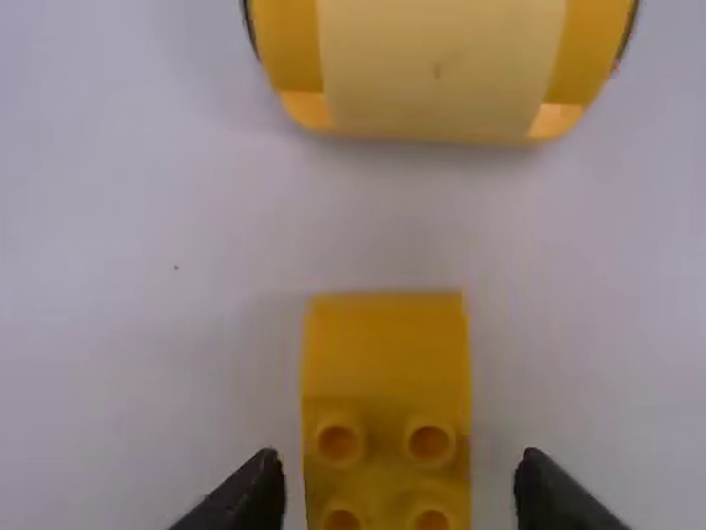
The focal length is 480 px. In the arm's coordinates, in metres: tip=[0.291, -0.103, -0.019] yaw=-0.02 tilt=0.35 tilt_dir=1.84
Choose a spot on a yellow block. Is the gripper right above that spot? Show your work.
Yellow block: pixel (385, 360)
Spot straight below the gripper: (395, 476)
Gap right in the image ≈ 0.000 m
Gap up in the image ≈ 0.025 m
Image right, in the arm's axes = (cos(yaw), sin(yaw)) = (cos(-0.02), sin(-0.02)) = (1.000, -0.020)
Image up, in the arm's axes = (-sin(yaw), cos(yaw)) = (0.020, 1.000)
Move = gap right × image right + gap up × image up = 0.000 × (1.000, -0.020) + 0.025 × (0.020, 1.000) = (0.001, 0.025) m
Goal = tip + move = (0.291, -0.103) + (0.001, 0.025) = (0.292, -0.078) m
Length of the move = √(0.001² + 0.025²) = 0.025 m
Lined up (within 0.02 m)? 0.025 ≥ 0.02, so no
